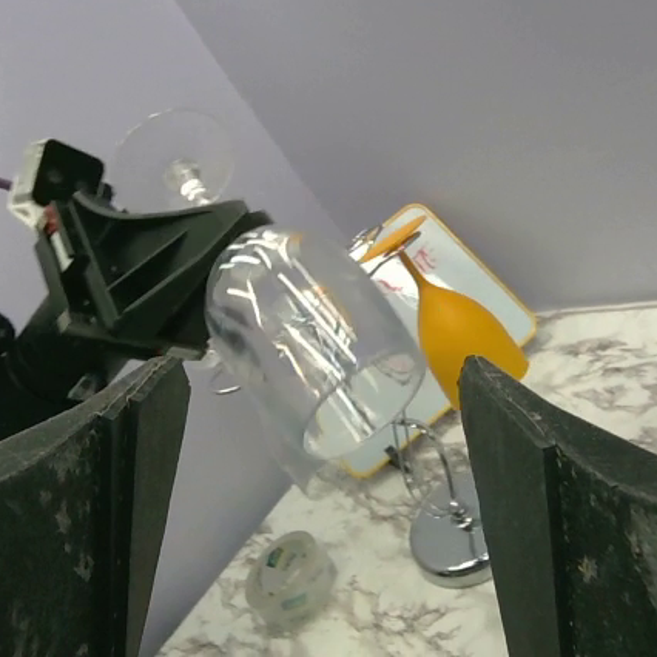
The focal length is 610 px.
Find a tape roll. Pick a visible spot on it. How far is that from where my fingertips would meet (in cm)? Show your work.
Where the fingertips would meet: at (320, 370), depth ≈ 14.9 cm
Tape roll: at (289, 583), depth ≈ 72.4 cm
Ahead = object depth - fingertip depth = 72.4 - 14.9 = 57.5 cm
Right of the fingertips ≈ -6.0 cm
Down from the fingertips ≈ 33.3 cm
Straight-line distance = √(ahead² + right² + down²) = √(57.5² + (-6.0)² + 33.3²) = 66.7 cm
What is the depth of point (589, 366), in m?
0.792
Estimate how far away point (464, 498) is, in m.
0.696
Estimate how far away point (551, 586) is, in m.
0.082
